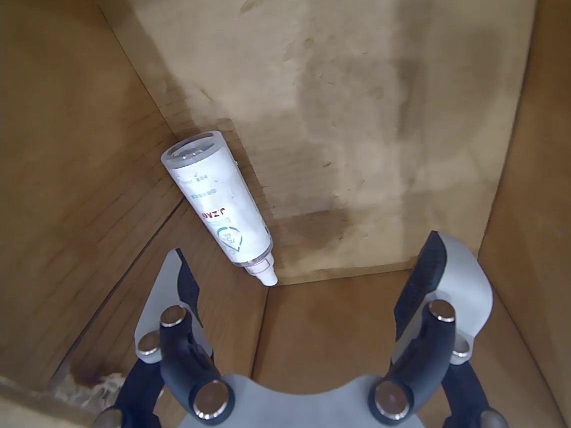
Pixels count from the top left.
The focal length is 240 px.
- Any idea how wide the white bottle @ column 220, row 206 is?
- I'd estimate 0.038 m.
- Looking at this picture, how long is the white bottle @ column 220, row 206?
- Looks like 0.137 m.
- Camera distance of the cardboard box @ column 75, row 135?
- Somewhere near 0.104 m.
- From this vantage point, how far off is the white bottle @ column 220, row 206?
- Roughly 0.164 m.
